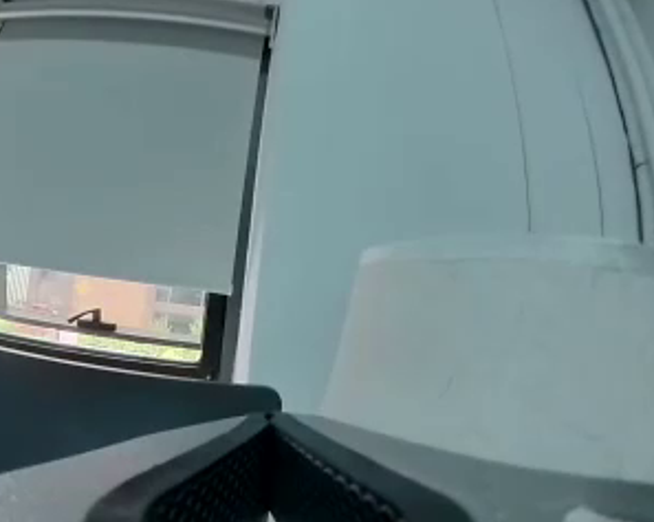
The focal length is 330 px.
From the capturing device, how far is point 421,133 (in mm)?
552

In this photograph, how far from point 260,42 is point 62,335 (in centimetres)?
98.1

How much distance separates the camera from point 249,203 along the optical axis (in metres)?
0.64

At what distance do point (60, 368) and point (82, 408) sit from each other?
1.99 inches

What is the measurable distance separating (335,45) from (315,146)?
0.21 meters

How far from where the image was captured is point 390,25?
56.1cm

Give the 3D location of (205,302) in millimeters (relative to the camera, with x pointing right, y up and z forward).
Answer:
(-264, -94, 694)

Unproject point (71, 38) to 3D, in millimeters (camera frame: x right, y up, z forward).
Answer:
(-574, 524, 543)

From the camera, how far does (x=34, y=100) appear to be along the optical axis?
1.677ft

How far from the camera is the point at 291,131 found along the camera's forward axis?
1.545ft

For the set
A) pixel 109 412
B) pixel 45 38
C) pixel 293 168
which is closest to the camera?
pixel 109 412

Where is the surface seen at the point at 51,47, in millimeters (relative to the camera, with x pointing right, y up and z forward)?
(-618, 502, 527)

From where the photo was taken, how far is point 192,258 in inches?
23.59

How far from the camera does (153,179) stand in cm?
58.5

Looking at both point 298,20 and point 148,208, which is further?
point 148,208

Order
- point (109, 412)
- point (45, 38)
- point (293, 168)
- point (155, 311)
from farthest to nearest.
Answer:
point (155, 311) > point (45, 38) > point (293, 168) > point (109, 412)

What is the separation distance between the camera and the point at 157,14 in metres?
0.59

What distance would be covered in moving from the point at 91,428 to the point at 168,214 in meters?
0.41

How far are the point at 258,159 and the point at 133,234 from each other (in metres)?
0.29

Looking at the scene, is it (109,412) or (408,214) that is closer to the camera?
(109,412)

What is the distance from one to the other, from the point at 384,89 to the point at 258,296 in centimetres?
40.6

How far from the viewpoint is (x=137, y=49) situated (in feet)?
1.94

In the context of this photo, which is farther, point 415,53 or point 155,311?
point 155,311
